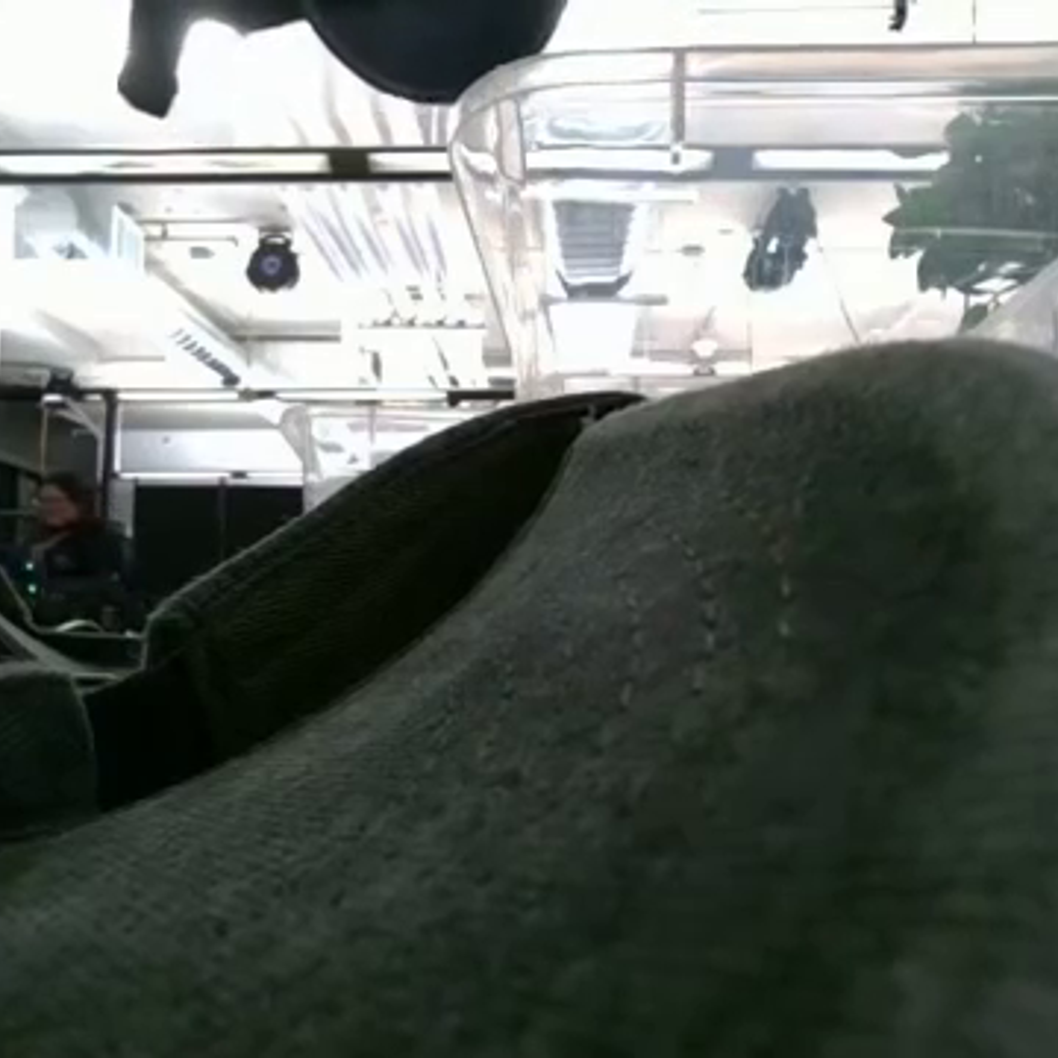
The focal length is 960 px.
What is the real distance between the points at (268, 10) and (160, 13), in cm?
5.7
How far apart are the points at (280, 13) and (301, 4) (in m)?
0.011
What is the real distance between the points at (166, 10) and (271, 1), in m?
0.057
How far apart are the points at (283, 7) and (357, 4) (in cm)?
4.5
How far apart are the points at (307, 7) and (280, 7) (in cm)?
1.6
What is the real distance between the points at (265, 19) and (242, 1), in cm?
1.3
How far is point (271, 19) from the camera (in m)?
0.480
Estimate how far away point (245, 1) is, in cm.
46.6
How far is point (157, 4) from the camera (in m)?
0.481
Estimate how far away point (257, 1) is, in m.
0.463
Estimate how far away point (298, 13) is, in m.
0.486
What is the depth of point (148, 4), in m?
0.482
